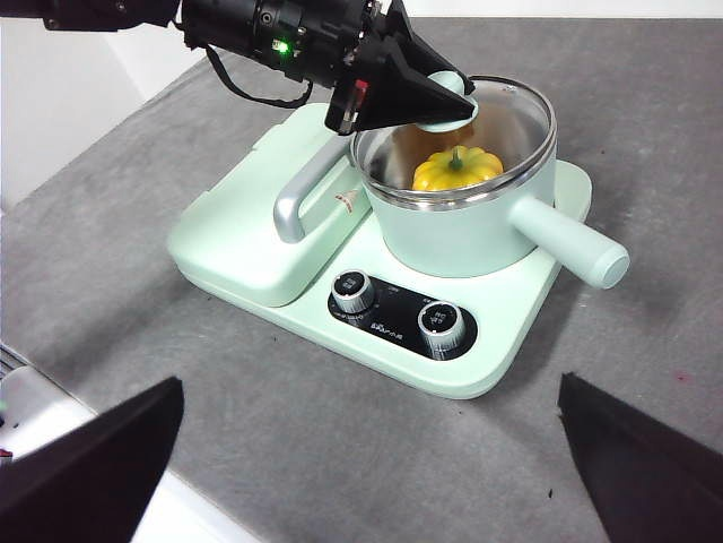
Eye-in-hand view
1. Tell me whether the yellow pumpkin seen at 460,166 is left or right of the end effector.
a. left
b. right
b
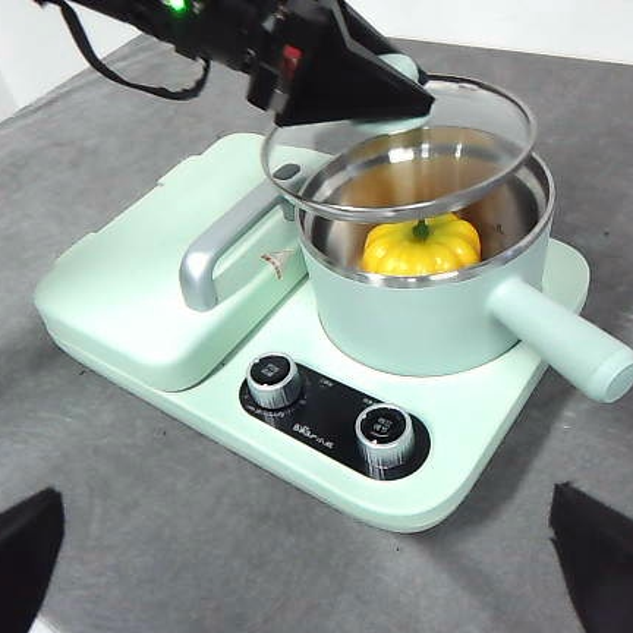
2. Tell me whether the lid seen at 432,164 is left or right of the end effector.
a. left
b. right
b
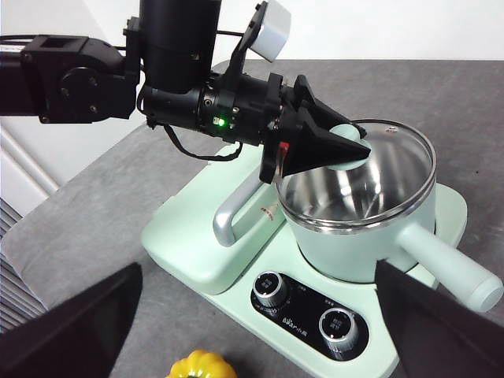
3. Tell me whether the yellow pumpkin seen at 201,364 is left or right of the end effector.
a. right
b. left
b
